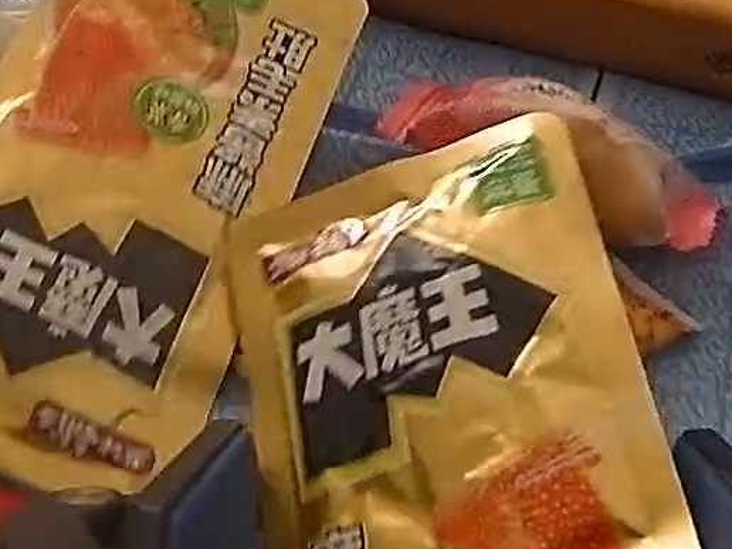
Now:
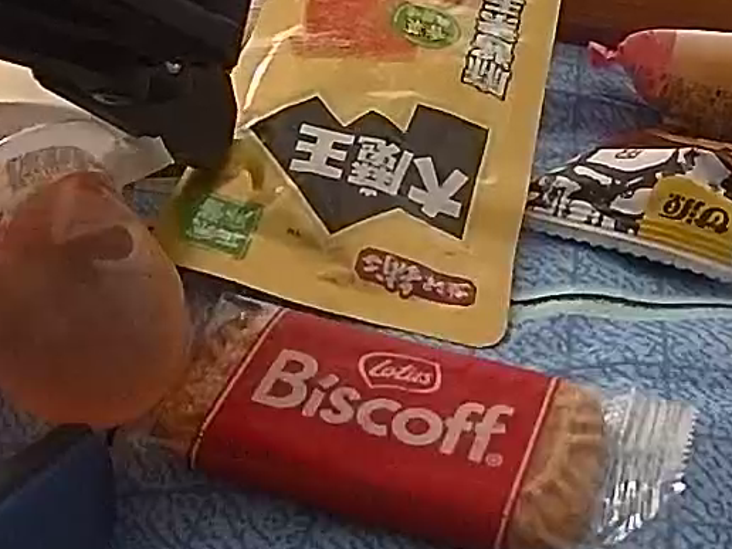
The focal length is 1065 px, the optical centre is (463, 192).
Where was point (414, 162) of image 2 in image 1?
[117, 293]
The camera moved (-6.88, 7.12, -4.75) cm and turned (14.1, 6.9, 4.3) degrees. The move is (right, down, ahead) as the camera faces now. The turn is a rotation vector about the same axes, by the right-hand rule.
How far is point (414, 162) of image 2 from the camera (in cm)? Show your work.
Match in image 1: (117, 293)
Lens distortion: too large to triangulate
Depth by eye ≈ 20.4 cm
